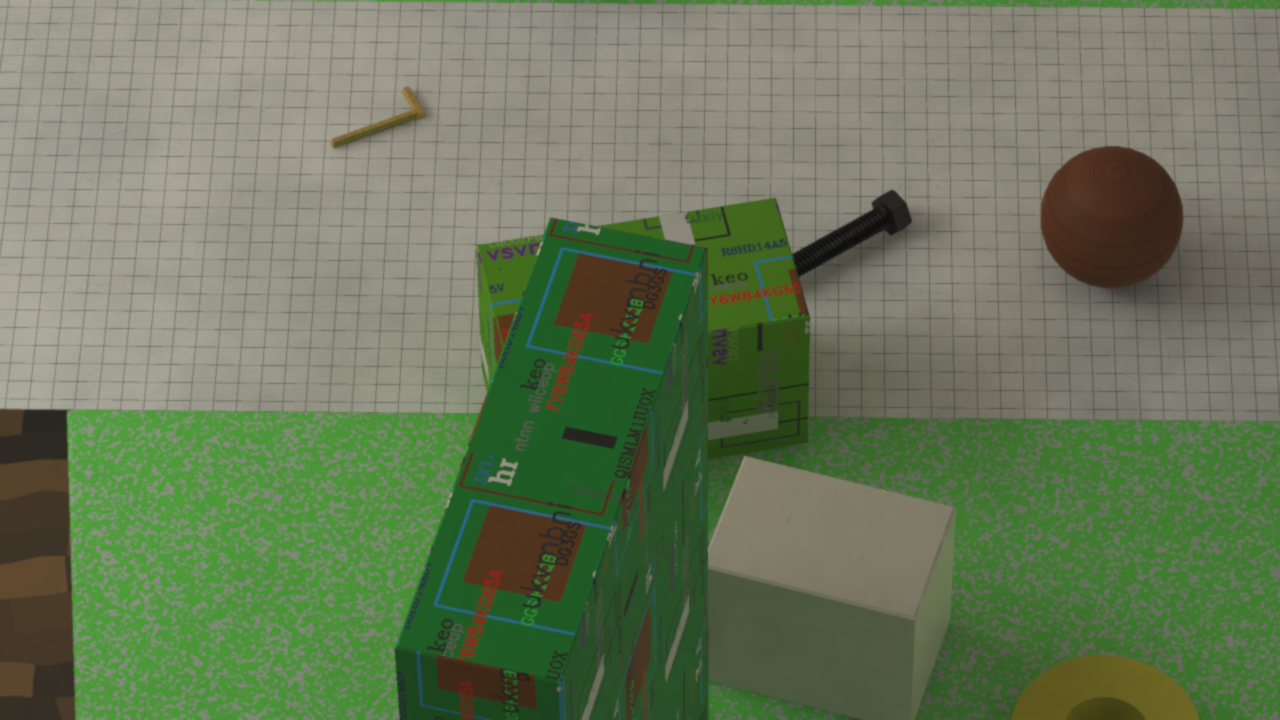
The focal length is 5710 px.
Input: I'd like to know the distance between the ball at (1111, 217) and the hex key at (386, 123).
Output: 0.31 metres
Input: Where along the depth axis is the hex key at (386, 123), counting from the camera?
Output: 2.34 metres
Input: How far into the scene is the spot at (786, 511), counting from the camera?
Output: 2.12 metres
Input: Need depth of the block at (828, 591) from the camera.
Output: 2.10 metres
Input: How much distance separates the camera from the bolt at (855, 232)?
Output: 2.29 metres
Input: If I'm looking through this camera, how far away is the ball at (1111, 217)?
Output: 2.24 metres
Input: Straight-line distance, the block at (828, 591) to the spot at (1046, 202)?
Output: 0.24 metres
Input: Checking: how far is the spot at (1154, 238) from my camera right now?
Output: 2.25 metres
